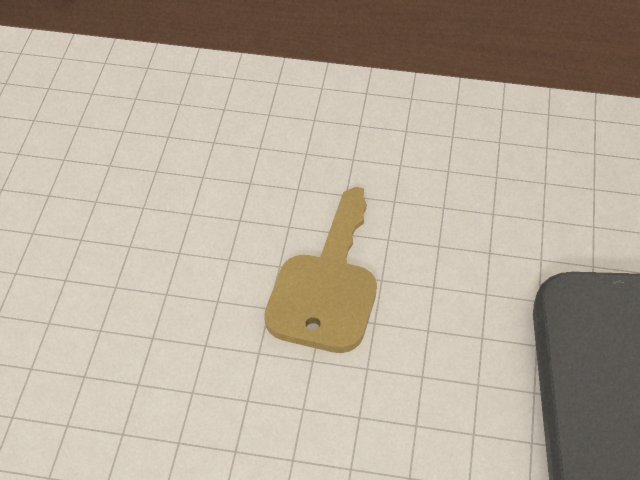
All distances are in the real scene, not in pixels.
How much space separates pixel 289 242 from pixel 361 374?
0.152ft

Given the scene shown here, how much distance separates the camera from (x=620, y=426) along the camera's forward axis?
0.253m

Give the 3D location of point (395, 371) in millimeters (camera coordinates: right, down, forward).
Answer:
(19, 33, 272)

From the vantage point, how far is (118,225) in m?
0.302

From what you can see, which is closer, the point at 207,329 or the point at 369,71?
the point at 207,329

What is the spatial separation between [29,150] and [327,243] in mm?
96

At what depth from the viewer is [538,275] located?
0.290m

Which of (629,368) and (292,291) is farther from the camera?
(292,291)

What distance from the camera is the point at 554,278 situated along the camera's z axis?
280 millimetres

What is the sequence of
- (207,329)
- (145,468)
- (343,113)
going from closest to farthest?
(145,468), (207,329), (343,113)

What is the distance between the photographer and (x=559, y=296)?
0.276 metres

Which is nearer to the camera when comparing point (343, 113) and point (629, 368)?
point (629, 368)

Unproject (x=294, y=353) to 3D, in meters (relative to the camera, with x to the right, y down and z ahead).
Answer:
(-0.007, 0.029, 0.275)

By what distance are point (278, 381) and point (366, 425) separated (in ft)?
0.083

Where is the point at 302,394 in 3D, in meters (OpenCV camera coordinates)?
(-0.004, 0.039, 0.268)

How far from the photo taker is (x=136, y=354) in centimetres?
27.5

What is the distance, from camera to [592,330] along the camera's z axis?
27.0 centimetres

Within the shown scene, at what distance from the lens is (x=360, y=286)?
0.935ft

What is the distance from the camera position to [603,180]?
311 millimetres

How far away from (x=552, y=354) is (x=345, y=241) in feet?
0.213

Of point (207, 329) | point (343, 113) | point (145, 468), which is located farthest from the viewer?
point (343, 113)

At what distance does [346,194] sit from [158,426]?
87 mm

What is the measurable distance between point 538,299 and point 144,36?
1468mm
